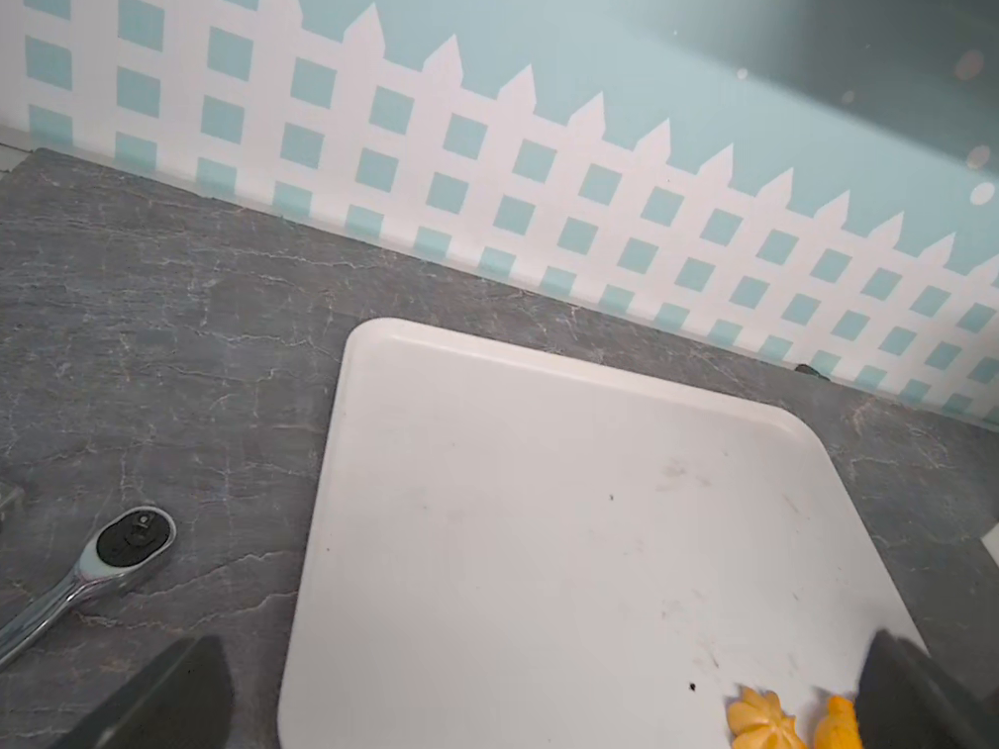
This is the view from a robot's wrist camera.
Work out how far the gripper fingertips are from the white tray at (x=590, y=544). I need it in cm. Tell me briefly. -> 30.8cm, roughly.
